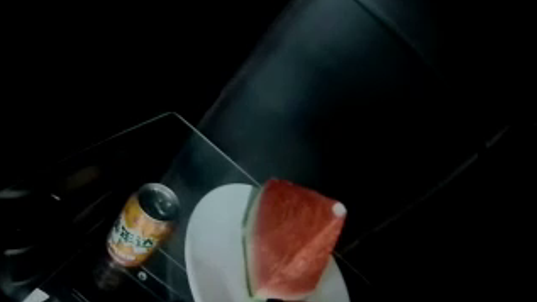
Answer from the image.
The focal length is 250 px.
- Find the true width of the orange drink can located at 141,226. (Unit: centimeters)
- From the image, the width of the orange drink can located at 141,226 is estimated at 5.9cm.
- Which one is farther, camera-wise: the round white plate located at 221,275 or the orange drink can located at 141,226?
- Out of the round white plate located at 221,275 and the orange drink can located at 141,226, the one further from the camera is the orange drink can.
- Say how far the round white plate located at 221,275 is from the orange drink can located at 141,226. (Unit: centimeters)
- The orange drink can located at 141,226 lies at a distance from the round white plate located at 221,275 of about 16.4cm.
